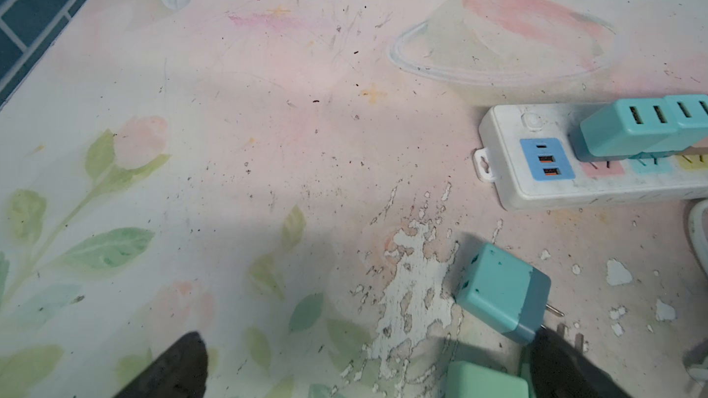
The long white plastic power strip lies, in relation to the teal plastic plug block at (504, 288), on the right side of it in the image.
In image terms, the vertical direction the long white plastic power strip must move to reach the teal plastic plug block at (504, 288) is down.
